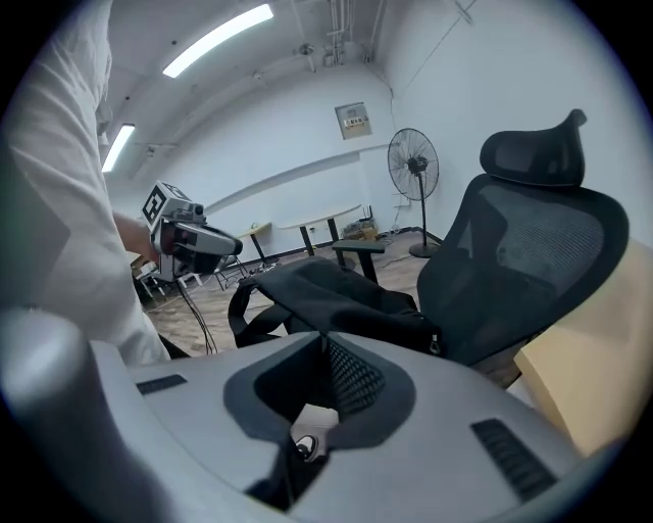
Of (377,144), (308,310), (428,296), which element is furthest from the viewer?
(377,144)

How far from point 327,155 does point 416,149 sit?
1338mm

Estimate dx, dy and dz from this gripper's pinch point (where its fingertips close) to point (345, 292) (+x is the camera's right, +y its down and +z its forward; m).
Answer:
(0.031, -0.002, 0.114)

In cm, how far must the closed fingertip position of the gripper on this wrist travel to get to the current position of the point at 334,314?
4.3

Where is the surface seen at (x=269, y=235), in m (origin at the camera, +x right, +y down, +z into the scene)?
(-1.110, -0.423, 2.766)

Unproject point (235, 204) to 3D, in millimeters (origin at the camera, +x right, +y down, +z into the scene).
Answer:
(-1757, -996, 2538)

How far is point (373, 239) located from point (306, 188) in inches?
53.69

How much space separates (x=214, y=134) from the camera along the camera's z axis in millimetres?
1920

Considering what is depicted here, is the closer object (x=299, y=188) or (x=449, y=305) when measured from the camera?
(x=449, y=305)

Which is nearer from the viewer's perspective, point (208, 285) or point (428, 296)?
point (428, 296)

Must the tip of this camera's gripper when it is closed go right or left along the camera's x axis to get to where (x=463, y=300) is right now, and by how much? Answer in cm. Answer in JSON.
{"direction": "right", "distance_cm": 33.5}

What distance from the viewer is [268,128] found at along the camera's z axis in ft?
6.317

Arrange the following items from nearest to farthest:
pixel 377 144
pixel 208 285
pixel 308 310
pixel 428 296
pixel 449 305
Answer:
1. pixel 308 310
2. pixel 449 305
3. pixel 428 296
4. pixel 377 144
5. pixel 208 285

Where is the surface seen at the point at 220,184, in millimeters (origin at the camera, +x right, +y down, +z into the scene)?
(-1999, -1362, 2342)

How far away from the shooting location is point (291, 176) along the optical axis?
90.54 inches

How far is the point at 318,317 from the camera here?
0.148m

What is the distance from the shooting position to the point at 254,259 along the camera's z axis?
2912 millimetres

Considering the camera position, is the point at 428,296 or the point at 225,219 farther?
the point at 225,219

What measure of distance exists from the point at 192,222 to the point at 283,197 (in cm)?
250.0

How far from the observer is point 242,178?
229.7cm

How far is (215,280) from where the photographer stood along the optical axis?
8.881 feet

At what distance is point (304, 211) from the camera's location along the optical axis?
254.5 centimetres

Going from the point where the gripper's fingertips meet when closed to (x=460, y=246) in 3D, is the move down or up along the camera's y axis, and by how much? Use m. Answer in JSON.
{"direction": "up", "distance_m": 0.088}

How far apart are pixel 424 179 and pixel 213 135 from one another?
3.438 metres

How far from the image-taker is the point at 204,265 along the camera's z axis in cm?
23.0

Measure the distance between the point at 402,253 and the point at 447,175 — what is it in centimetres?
107.6

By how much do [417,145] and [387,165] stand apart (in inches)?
36.54
